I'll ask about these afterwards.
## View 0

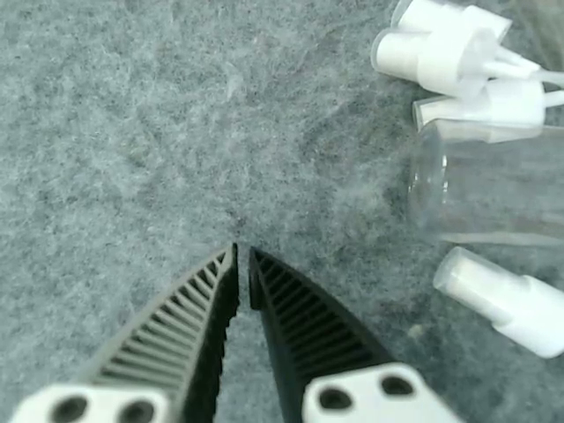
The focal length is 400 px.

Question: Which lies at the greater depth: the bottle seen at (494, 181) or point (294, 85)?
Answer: Point (294, 85).

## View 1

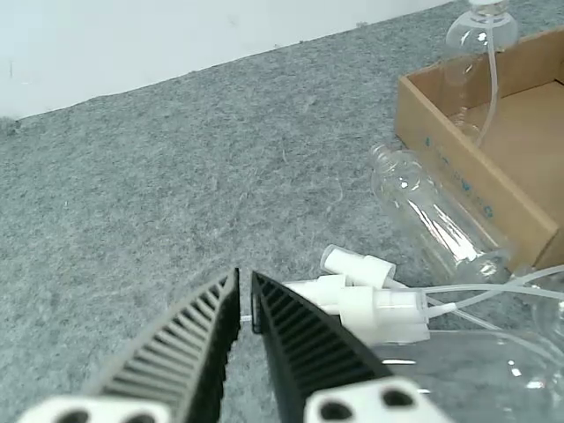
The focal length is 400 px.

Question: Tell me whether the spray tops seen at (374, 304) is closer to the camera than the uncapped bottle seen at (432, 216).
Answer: Yep.

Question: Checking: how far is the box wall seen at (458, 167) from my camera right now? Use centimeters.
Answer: ~29 cm.

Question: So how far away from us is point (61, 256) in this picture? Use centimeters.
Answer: ~34 cm.

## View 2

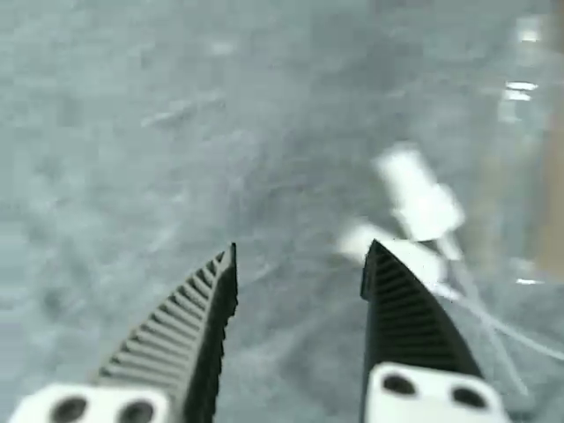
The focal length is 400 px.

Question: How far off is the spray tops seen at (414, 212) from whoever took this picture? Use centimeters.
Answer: ~16 cm.

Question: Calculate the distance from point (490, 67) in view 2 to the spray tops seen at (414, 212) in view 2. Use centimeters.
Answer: ~7 cm.

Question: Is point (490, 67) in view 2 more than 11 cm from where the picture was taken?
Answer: Yep.

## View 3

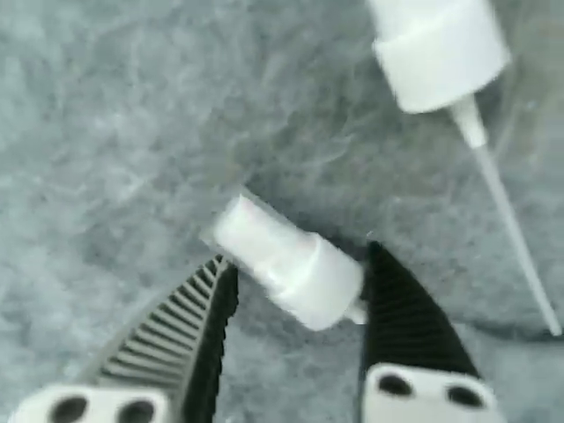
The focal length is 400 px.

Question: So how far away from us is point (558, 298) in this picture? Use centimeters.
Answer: ~13 cm.

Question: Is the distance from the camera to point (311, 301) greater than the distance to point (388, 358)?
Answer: Yep.

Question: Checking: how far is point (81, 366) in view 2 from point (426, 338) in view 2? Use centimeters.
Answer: ~13 cm.

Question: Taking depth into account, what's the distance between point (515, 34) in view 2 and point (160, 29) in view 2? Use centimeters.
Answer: ~15 cm.

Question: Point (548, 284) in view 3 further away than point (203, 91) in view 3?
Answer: Yep.

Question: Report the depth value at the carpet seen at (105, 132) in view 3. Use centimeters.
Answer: ~10 cm.

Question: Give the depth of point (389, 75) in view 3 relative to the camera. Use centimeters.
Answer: ~9 cm.

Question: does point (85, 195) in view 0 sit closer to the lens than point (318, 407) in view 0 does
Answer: Nope.

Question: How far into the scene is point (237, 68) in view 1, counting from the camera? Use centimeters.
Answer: ~48 cm.

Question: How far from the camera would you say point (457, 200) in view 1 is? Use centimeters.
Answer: ~30 cm.

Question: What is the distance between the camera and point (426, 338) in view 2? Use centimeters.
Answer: ~9 cm.

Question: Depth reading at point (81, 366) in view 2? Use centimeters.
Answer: ~16 cm.

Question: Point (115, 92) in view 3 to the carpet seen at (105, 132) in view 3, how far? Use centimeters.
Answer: ~1 cm.

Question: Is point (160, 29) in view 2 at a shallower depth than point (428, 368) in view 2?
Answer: Nope.

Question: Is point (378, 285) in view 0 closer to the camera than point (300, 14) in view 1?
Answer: Yep.

